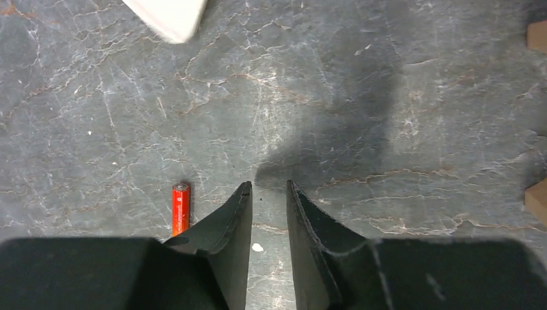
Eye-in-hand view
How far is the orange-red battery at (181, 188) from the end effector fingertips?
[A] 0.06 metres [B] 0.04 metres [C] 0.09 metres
A
